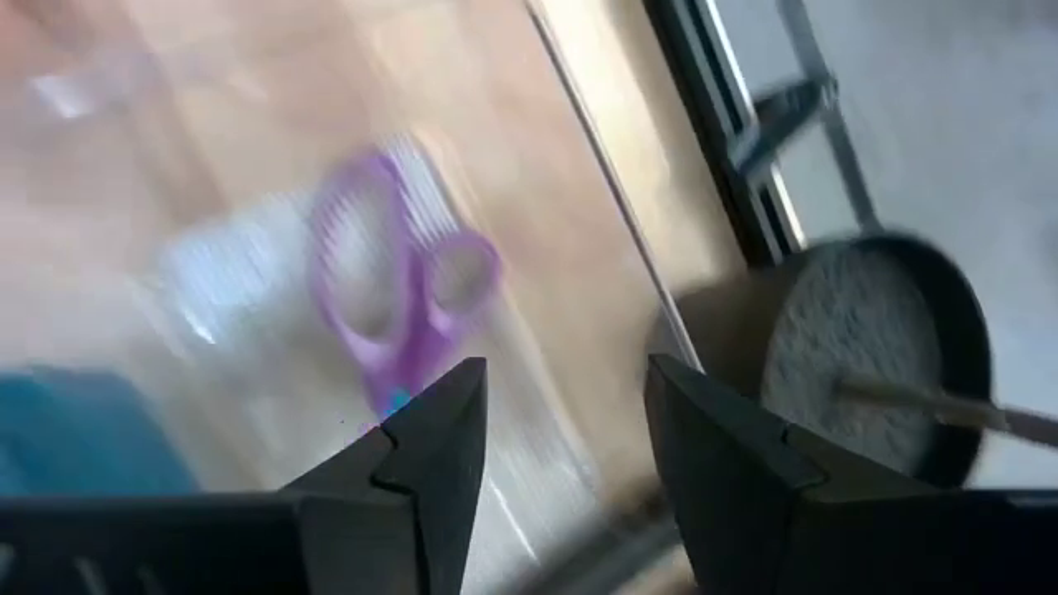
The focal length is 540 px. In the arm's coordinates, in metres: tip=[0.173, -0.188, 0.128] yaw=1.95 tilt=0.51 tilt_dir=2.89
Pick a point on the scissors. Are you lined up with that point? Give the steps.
Scissors: at (399, 357)
Going straight down, the gripper lands at: (454, 347)
Error right in the picture ≈ -0.025 m
Error up in the picture ≈ -0.004 m
Picture right, in the arm's axes = (cos(yaw), sin(yaw)) = (cos(1.95), sin(1.95)) = (-0.370, 0.929)
Picture up, in the arm's axes = (-sin(yaw), cos(yaw)) = (-0.929, -0.370)
Move = error right × picture right + error up × picture up = -0.025 × (-0.370, 0.929) + (-0.004) × (-0.929, -0.370) = (0.013, -0.022) m
Target = tip + move = (0.173, -0.188) + (0.013, -0.022) = (0.186, -0.210) m
Distance to move = √(0.013² + (-0.022)²) = 0.026 m
Lined up (within 0.02 m)? 0.026 ≥ 0.02, so no
